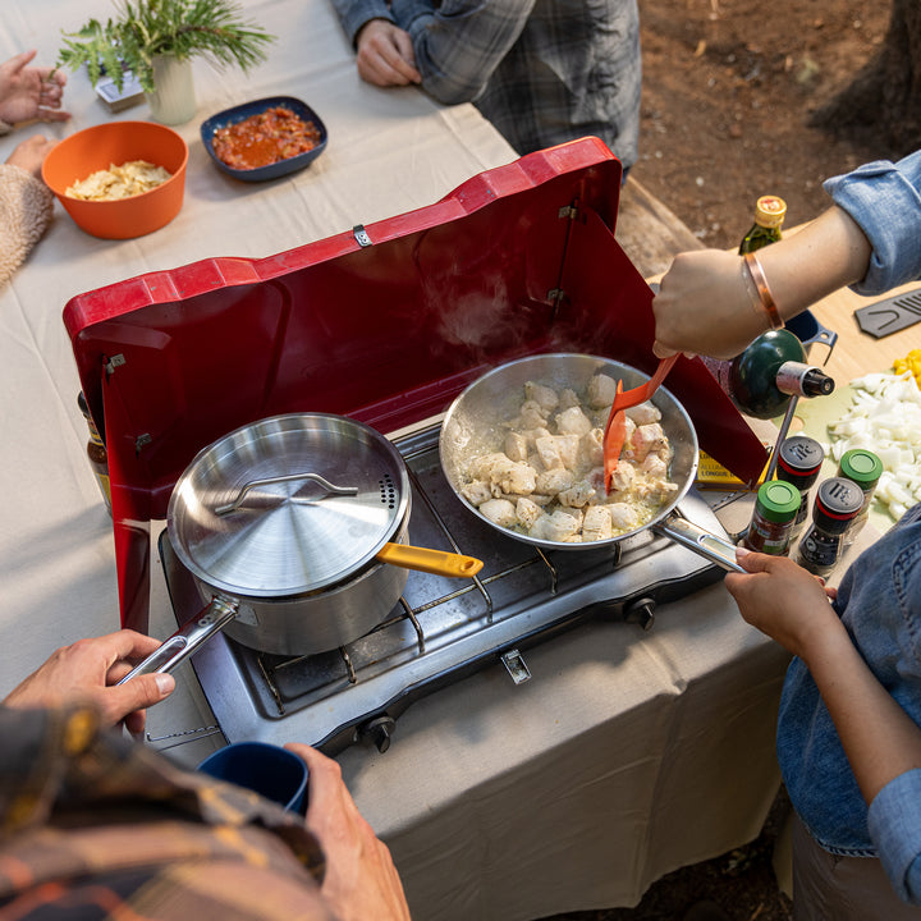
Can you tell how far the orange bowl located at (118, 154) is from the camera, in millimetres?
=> 1529mm
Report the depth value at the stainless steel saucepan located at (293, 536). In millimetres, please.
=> 1018mm
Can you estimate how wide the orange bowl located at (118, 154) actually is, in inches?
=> 6.9in
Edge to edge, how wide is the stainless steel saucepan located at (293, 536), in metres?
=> 0.203m
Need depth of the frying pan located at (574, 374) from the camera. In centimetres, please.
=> 120.9cm
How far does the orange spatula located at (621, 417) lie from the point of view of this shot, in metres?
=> 1.144m
